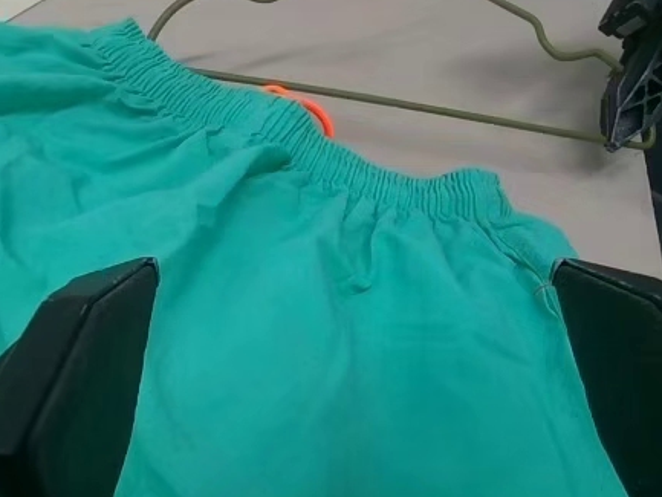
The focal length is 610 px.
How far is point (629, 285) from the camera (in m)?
0.083
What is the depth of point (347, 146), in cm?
32.2
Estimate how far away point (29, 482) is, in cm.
6.0
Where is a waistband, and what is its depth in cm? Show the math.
Location: (201, 101)
Edges: (92, 45), (502, 218)
Size in pixels = √((502 - 92)² + (218 - 45)²) = 445 px
Actual size ≈ 21.1 cm
Distance = focal length × actual size / size in pixels = 610 × 21.1 / 445 = 28.9 cm
